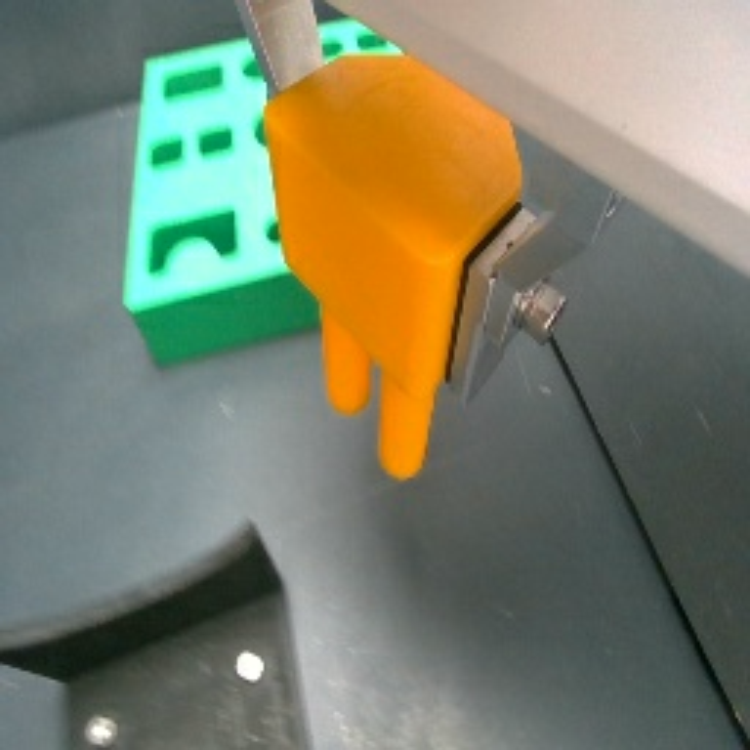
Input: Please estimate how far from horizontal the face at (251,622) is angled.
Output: About 1°.
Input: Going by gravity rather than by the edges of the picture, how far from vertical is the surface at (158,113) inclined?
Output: About 89°.
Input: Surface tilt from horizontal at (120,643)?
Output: About 90°.
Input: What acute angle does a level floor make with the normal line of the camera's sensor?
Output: About 56°.
